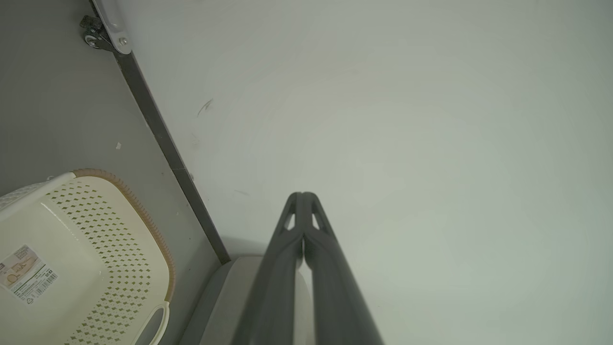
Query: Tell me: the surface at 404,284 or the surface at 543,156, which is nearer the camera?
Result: Pretty sure it's the surface at 543,156.
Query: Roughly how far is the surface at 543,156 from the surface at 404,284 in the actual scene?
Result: Best guess: 0.573m.
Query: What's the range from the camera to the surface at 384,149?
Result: The camera is 0.580m from the surface at 384,149.
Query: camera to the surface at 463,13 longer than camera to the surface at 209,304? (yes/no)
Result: No.
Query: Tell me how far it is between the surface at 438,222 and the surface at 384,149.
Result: They're about 0.294m apart.
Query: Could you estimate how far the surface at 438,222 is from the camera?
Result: Around 0.681m.
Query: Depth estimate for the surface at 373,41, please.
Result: I'd say 0.461m.
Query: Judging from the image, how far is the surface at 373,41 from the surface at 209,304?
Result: Estimated: 0.781m.
